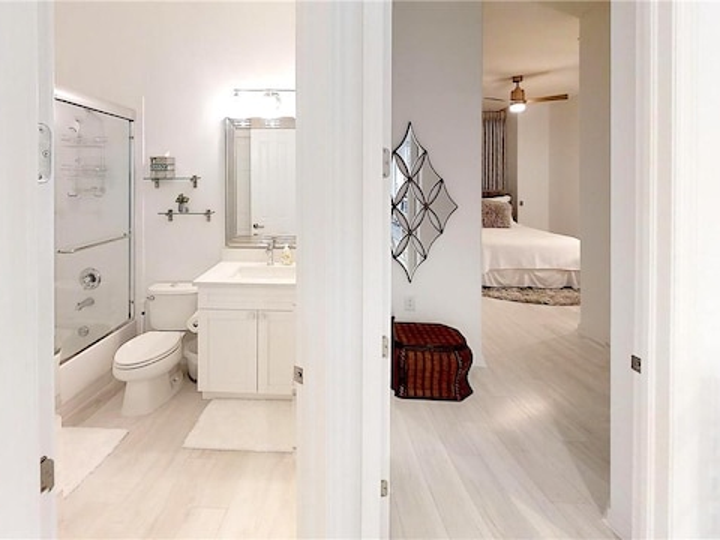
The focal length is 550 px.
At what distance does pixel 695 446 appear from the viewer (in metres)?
1.59

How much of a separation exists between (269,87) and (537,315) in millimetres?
3723

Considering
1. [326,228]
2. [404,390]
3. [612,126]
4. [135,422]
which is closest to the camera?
[326,228]

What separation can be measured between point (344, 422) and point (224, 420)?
184 cm

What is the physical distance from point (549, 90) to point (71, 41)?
6.98 metres

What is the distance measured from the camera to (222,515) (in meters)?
2.14

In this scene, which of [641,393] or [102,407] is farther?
[102,407]

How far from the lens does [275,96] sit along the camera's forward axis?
3743mm

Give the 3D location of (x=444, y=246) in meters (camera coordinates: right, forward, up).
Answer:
(0.62, 4.13, 0.17)

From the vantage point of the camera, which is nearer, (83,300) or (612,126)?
(612,126)

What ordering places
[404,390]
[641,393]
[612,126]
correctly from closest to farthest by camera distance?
[641,393] < [612,126] < [404,390]

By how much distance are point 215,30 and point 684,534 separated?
12.1ft

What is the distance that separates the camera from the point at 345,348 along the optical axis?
144 centimetres

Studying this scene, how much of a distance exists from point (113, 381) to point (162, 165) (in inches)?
58.7

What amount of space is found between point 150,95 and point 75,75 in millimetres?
522

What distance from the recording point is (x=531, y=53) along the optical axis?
247 inches

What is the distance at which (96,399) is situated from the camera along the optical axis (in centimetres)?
330

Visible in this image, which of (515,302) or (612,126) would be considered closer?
(612,126)

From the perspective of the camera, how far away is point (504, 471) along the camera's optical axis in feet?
8.48

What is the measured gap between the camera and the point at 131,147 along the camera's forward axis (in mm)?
3653

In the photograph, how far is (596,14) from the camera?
4.60m

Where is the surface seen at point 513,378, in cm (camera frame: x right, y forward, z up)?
(107, 395, -76)

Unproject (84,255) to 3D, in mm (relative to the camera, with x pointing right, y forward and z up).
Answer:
(-1671, 3194, 86)
